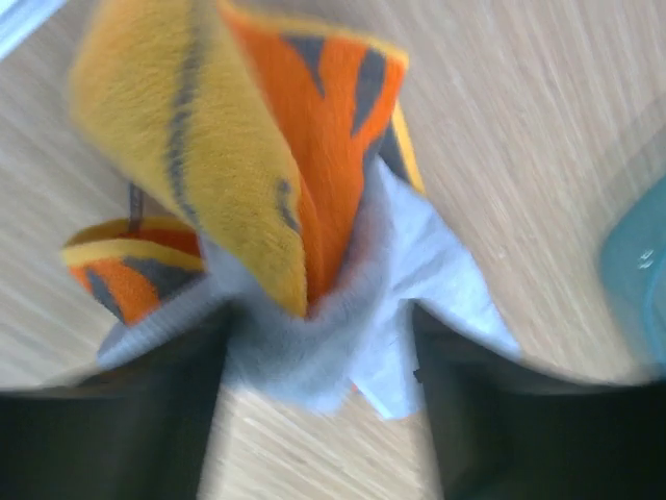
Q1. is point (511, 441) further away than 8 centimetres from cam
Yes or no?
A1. no

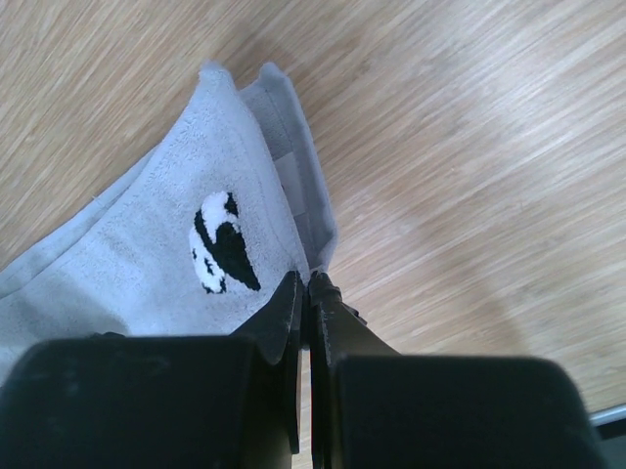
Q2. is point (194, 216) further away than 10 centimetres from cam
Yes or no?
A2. yes

